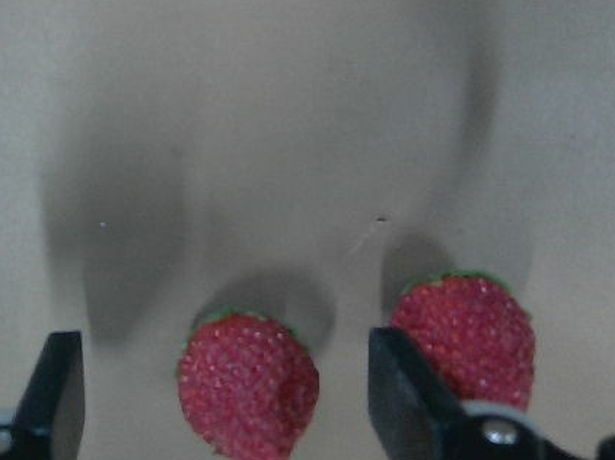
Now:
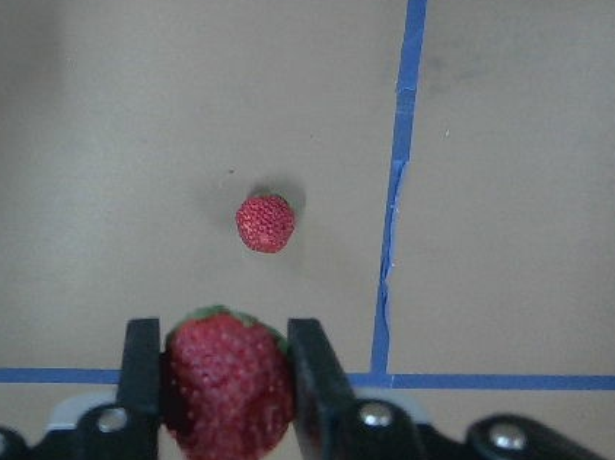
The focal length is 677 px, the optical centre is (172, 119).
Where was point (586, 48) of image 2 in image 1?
out of view
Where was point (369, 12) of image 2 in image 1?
out of view
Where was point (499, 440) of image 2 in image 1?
on the gripper
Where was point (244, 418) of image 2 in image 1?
moved
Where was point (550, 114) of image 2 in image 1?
out of view
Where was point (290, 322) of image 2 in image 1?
on the gripper
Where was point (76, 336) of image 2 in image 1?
out of view
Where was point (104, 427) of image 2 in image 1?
on the gripper
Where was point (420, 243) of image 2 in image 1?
out of view
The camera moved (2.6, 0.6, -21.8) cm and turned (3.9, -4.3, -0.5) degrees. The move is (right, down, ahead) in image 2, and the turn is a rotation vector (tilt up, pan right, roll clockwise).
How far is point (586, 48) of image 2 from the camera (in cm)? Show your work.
Match in image 1: out of view, so can't triangulate
Depth: about 35.5 cm
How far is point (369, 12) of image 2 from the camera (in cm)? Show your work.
Match in image 1: out of view, so can't triangulate
Depth: about 35.2 cm
